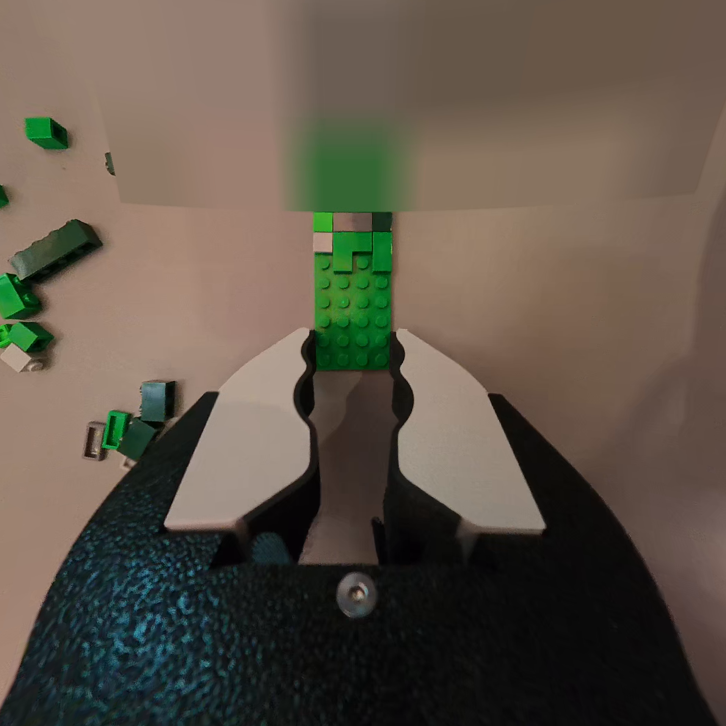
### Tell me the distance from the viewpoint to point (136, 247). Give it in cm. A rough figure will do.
14 centimeters

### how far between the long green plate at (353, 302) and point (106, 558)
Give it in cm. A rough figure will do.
11 centimeters

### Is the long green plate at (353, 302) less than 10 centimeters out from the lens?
no

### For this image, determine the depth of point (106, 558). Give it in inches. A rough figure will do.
2 inches

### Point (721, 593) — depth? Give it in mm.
161 millimeters

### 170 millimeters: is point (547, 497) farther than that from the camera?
no

